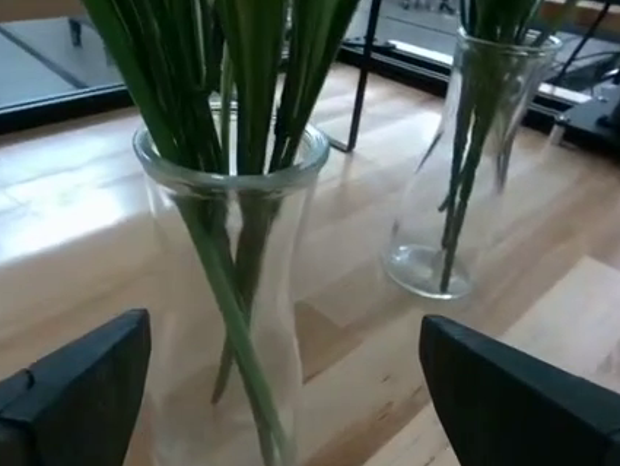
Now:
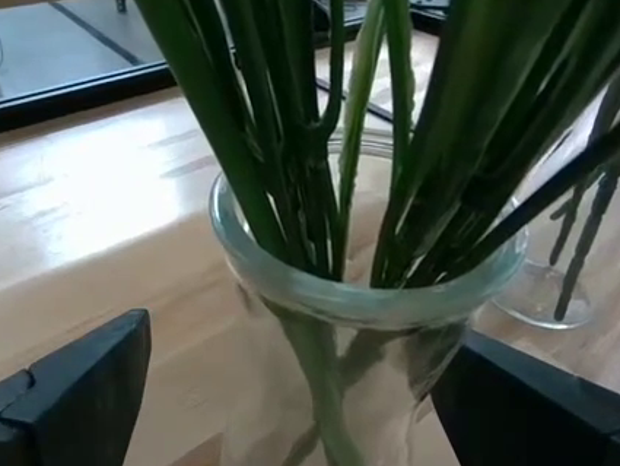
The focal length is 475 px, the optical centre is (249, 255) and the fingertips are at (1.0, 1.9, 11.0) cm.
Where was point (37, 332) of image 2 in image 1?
out of view
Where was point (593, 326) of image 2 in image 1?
[471, 297]
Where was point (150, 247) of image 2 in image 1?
[94, 243]
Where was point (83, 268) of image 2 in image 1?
[34, 259]
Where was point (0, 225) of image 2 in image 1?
out of view
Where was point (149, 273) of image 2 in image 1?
[92, 265]
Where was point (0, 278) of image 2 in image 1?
out of view
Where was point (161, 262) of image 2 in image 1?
[102, 255]
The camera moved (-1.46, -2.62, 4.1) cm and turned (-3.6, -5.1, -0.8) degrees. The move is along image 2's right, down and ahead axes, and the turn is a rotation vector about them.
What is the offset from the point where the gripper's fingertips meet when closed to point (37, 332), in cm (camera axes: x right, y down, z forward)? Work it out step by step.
Same point in image 1: out of view, so can't triangulate
Estimated depth ≈ 23.1 cm
Right of the camera = (x - centre x) * depth / focal length = (37 - 249) * 23.1 / 475 = -10.3 cm
Down from the camera = (y - centre y) * depth / focal length = (332 - 255) * 23.1 / 475 = 3.7 cm
Offset = (right, down, depth) - fingertips = (-10.3, 3.7, 23.1) - (1.0, 1.9, 11.0) = (-11.3, 1.8, 12.1) cm
Would the fingertips close on that exact spot? no
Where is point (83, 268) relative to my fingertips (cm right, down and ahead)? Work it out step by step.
Same point in image 1: (34, 259)
Lens distortion: small
Without the rotation = (34, 259) rotated by (3.6, 5.1, 0.8) degrees = (83, 227)
Shift in y = 227 - 268 = -41 px
Pixels from centre = 227 - 255 = -28 px
Depth = (focal length * move down - pixels from centre * move ahead) / shift = (475 * (-2.62) - (-28) * 4.1) / (-41) = (-1244.5 - (-114.8)) / (-41) = -1129.7 / (-41) = 27.6 cm
Right of the camera = (x - centre x) * depth / focal length = (83 - 249) * 27.6 / 475 = -9.6 cm
Down from the camera = (y - centre y) * depth / focal length = (268 - 255) * 27.6 / 475 = 0.8 cm
Offset = (right, down, depth) - fingertips = (-9.6, 0.8, 27.6) - (1.0, 1.9, 11.0) = (-10.6, -1.1, 16.6) cm
Would the fingertips close on that exact spot? no
